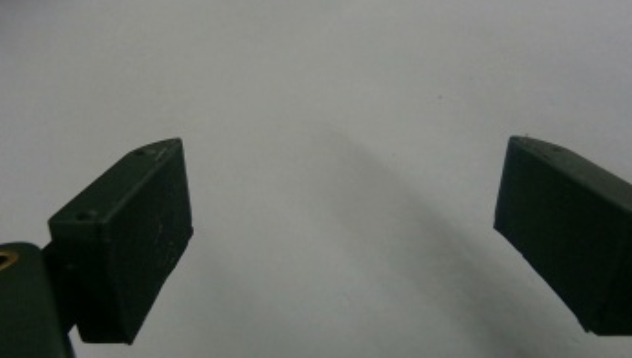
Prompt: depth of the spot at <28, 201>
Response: The spot at <28, 201> sits about 21 cm away.

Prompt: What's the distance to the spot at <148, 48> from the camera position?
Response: The camera is 24 cm from the spot at <148, 48>.

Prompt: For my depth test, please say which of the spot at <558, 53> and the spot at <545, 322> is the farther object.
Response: The spot at <558, 53>, it's more distant.

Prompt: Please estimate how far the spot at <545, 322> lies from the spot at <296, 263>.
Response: ~8 cm

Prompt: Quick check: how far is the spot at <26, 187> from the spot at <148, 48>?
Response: Somewhere around 10 cm.

